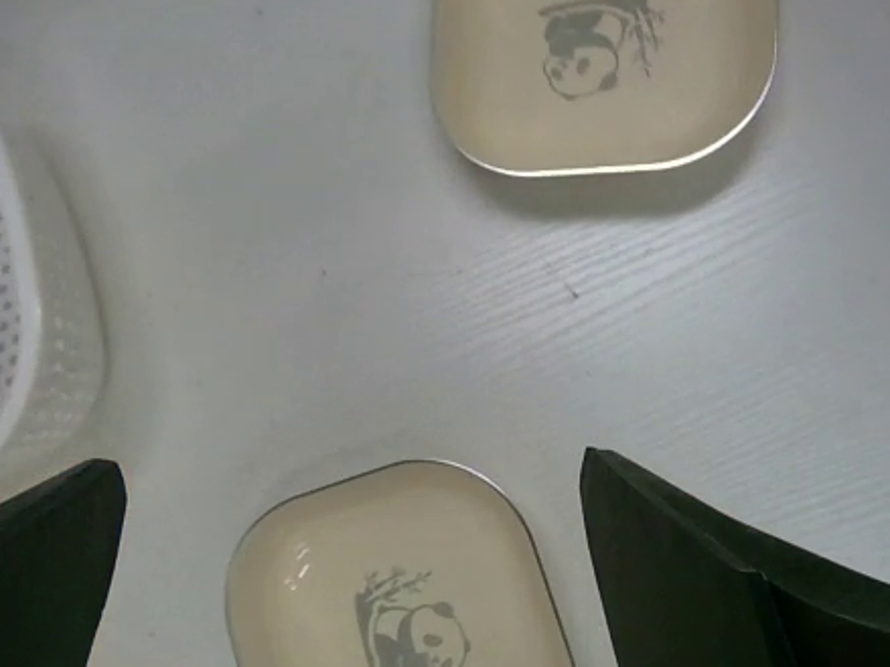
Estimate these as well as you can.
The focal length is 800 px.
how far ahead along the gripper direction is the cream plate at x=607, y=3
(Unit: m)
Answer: The cream plate at x=607, y=3: 0.288 m.
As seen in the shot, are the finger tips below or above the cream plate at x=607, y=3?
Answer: In the shot, the finger tips are below the cream plate at x=607, y=3.
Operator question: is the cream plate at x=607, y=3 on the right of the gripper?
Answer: yes
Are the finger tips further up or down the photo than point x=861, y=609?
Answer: In the photo, the finger tips appear further up.
